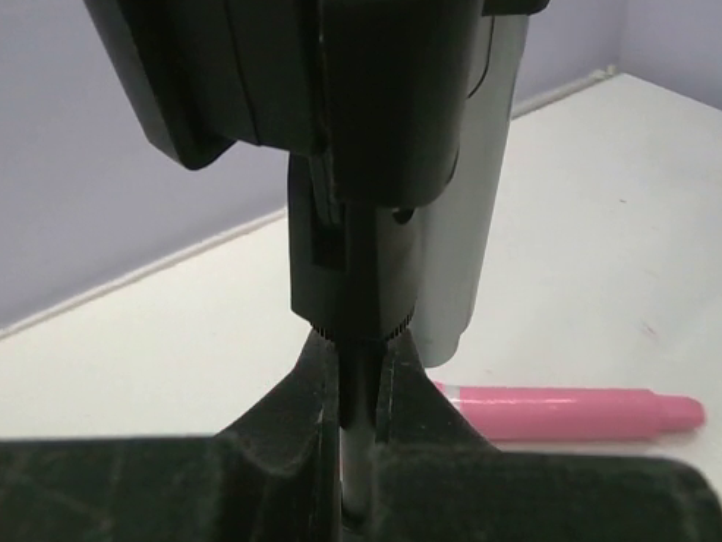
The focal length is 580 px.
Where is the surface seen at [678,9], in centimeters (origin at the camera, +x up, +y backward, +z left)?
(34.6, -72.7, -42.0)

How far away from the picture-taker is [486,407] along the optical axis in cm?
36.3

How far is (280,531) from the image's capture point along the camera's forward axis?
50 millimetres

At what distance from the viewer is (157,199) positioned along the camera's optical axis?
0.525 metres

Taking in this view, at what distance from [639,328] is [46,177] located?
0.484 metres

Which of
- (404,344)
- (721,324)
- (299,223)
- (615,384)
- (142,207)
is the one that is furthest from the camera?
(142,207)

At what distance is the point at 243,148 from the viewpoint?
1.803ft

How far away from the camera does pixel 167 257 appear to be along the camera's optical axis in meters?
0.553

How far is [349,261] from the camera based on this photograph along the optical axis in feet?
0.320

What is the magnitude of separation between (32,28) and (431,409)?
0.434m

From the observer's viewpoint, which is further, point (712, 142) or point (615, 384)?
point (712, 142)

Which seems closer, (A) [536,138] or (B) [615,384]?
(B) [615,384]

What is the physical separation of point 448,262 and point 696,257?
0.448 metres

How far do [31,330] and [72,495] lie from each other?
1.735 feet

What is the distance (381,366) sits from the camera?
11.4cm

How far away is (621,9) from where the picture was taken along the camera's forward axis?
30.50 inches

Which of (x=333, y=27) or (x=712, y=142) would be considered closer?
(x=333, y=27)

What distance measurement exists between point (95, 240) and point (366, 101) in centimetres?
50.6

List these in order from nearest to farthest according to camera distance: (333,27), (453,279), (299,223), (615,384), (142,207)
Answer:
(333,27)
(299,223)
(453,279)
(615,384)
(142,207)

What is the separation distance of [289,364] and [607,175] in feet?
1.321

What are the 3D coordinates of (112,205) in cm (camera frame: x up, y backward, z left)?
(5.6, -50.2, 21.3)

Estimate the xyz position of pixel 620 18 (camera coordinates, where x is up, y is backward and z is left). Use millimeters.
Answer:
(357, -783, -366)

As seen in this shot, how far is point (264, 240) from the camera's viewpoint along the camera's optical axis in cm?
56.1
